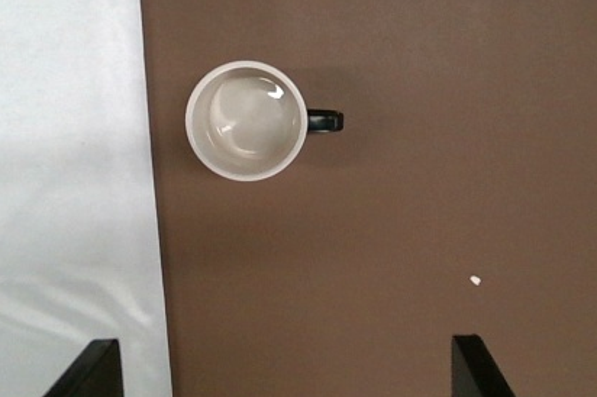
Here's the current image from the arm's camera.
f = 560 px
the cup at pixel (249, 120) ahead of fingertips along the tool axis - 36.7 cm
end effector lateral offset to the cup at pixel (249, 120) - 5.6 cm to the left
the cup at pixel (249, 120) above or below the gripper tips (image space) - Above
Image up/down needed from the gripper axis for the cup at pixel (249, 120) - Up
